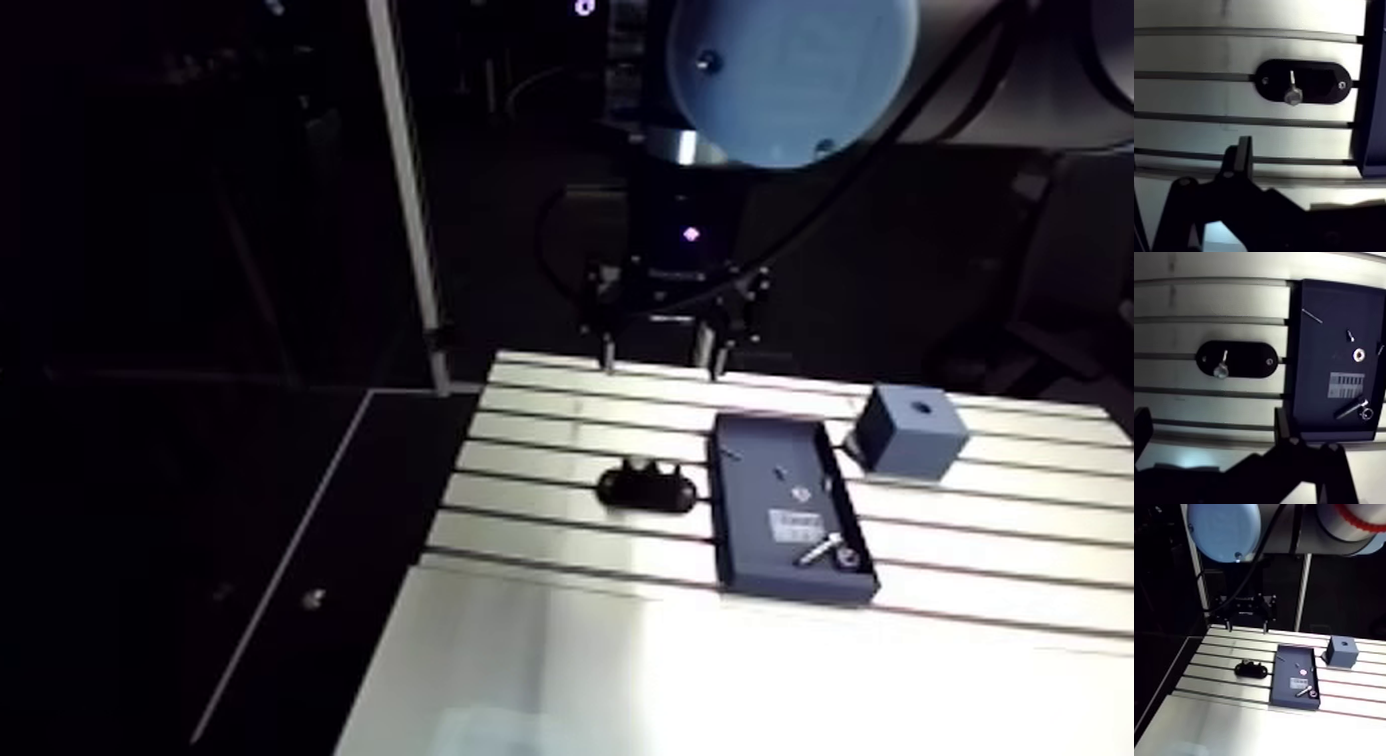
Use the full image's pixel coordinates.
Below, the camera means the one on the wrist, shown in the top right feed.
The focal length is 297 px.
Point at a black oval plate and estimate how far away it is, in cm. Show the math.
Location: (1319, 82)
Endpoints: (1249, 79), (1352, 85)
Apparent span = sqrt((1352 - 1249)^2 + (85 - 79)^2) = 103 px
Actual span ≈ 11.3 cm
Distance = focal length * actual span / apparent span = 297 * 11.3 / 103 = 32.6 cm
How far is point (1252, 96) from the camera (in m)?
0.326
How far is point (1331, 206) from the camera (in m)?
0.361
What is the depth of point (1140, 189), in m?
0.352
